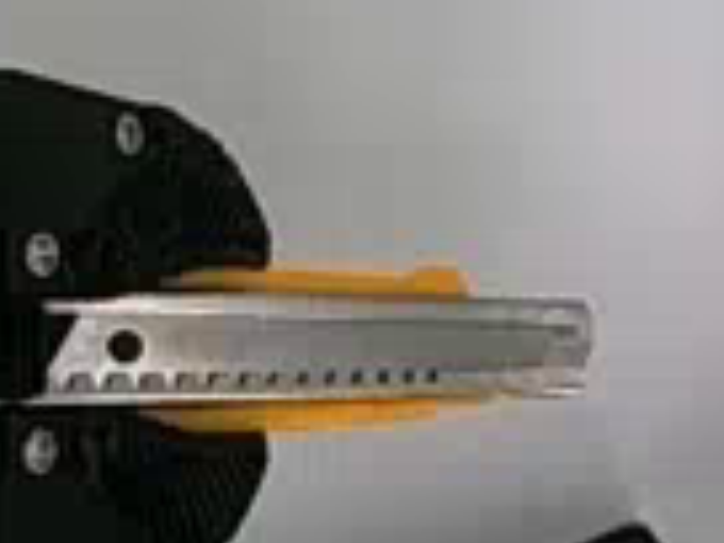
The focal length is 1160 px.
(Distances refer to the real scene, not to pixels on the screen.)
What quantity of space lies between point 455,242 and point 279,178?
0.073m

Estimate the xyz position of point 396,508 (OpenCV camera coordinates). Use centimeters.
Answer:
(1.6, 10.1, 49.4)

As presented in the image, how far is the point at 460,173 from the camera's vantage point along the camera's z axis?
38.9cm

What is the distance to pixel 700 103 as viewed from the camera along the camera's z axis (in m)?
0.409

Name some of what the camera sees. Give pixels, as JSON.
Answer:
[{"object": "knife", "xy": [327, 417]}]

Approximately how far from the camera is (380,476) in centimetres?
47.5

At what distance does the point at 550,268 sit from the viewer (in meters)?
0.435

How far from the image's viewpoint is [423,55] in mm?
356

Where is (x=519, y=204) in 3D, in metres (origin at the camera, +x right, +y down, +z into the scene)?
(0.056, -0.023, 0.408)

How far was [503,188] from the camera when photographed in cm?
40.1

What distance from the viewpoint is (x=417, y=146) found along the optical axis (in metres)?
0.377

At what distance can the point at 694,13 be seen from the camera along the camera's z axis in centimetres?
38.2
